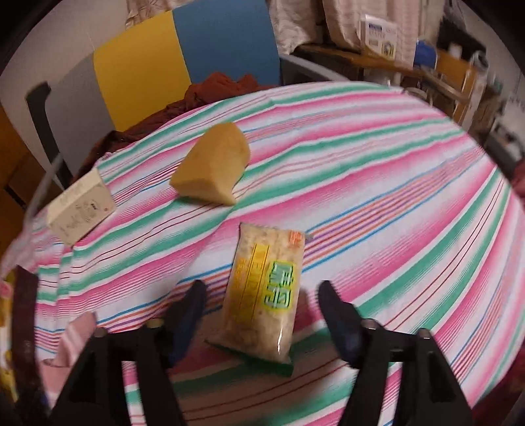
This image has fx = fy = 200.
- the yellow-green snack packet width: 5 centimetres
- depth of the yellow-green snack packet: 13 centimetres
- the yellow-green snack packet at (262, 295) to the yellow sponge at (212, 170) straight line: 11 centimetres
